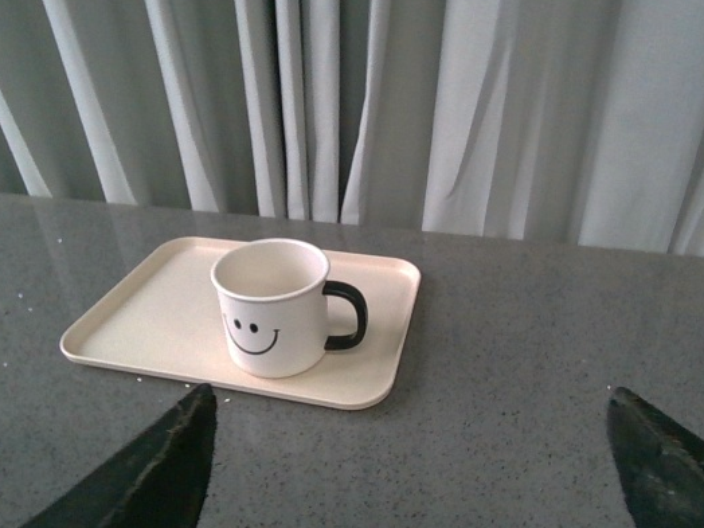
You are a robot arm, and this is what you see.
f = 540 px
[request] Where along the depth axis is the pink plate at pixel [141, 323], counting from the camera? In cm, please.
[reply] 52 cm
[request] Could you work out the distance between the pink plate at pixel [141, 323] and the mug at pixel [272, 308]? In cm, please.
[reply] 19 cm
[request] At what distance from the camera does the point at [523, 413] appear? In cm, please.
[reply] 41 cm
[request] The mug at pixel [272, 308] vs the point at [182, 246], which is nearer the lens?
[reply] the mug at pixel [272, 308]
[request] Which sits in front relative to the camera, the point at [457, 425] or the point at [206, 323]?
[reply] the point at [457, 425]
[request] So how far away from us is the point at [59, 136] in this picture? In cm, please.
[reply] 77 cm
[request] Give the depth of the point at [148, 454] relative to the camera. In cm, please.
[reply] 8 cm
